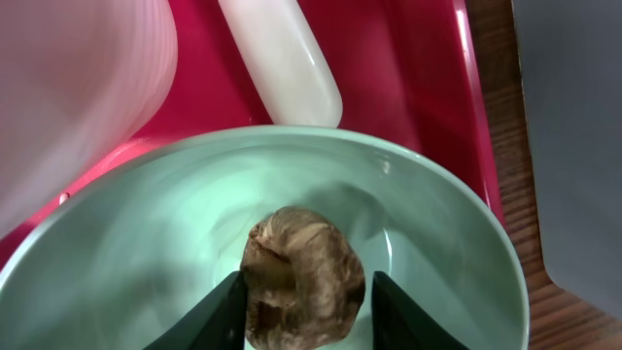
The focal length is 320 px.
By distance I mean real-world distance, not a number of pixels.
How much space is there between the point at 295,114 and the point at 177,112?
3.6 cm

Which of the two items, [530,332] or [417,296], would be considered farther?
[530,332]

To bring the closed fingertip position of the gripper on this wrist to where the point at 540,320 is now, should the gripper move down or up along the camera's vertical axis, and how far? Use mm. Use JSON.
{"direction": "down", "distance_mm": 33}

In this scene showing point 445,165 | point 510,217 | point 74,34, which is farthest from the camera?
point 510,217

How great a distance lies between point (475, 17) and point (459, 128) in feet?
0.129

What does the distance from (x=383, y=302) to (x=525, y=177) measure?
85mm

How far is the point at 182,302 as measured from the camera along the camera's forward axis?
0.103m

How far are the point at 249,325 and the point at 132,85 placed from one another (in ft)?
0.250

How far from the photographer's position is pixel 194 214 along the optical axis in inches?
3.71

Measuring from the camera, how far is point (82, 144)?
90mm

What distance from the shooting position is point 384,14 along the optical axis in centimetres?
9.5

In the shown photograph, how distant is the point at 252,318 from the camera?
89mm

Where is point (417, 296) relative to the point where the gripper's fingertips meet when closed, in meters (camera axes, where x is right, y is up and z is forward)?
(0.034, -0.004, 0.003)

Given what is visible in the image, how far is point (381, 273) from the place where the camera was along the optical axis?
0.089m

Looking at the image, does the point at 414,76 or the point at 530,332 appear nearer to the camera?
the point at 414,76

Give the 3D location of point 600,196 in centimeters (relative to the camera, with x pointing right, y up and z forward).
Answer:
(9.2, -0.7, 9.9)

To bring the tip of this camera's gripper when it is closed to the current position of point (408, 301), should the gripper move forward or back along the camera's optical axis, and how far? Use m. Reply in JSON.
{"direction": "back", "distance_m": 0.023}

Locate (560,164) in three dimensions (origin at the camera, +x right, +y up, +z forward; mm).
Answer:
(86, 4, 108)

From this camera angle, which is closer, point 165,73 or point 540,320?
point 165,73

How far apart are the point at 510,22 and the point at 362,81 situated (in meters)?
0.056

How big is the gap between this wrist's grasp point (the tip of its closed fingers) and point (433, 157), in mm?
60

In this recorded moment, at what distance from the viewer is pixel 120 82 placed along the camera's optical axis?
0.290 feet

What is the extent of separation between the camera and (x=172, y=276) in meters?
0.099

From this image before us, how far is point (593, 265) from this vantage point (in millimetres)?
111

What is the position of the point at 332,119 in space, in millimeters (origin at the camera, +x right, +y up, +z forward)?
(6, 17, 94)

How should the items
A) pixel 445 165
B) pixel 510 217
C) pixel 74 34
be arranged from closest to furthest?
1. pixel 74 34
2. pixel 445 165
3. pixel 510 217

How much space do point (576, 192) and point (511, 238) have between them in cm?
3.2
